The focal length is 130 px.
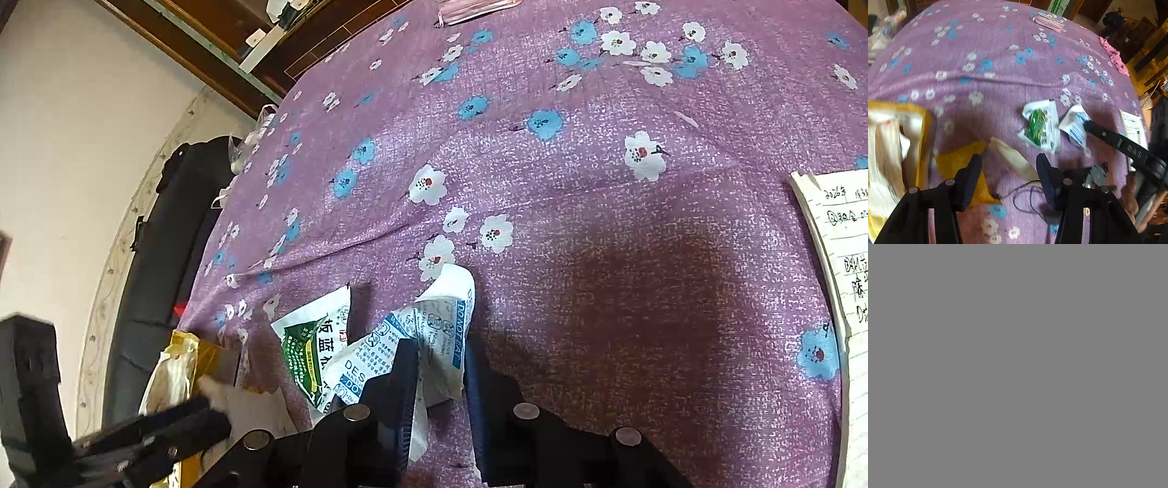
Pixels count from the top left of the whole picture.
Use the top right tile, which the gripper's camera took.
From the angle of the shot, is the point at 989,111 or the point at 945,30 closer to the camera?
the point at 989,111

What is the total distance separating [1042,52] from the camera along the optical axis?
0.885 feet

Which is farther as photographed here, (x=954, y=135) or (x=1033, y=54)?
(x=1033, y=54)

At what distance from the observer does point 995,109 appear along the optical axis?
192mm

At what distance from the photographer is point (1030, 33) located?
0.977ft

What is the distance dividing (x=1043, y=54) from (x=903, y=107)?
284 millimetres

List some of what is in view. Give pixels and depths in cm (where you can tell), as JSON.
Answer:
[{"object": "thin dark cable", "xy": [1028, 196]}, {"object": "pink cloth", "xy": [1115, 57]}, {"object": "yellow packet", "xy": [959, 166]}, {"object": "yellow bag", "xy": [923, 119], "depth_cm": 12.1}]

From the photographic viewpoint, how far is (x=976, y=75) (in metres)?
0.182

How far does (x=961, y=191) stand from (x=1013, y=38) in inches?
12.36

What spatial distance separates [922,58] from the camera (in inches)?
7.56

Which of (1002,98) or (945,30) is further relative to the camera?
(945,30)

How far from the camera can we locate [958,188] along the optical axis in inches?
2.71

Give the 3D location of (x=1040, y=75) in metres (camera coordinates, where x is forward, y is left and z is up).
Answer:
(0.233, -0.043, 0.085)

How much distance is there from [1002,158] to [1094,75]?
0.307 meters

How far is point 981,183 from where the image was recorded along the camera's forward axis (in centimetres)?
12.9

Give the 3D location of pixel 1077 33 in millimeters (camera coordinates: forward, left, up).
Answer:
(388, -234, 338)

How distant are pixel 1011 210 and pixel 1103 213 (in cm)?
13.0

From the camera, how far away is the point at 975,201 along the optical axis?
0.403 feet
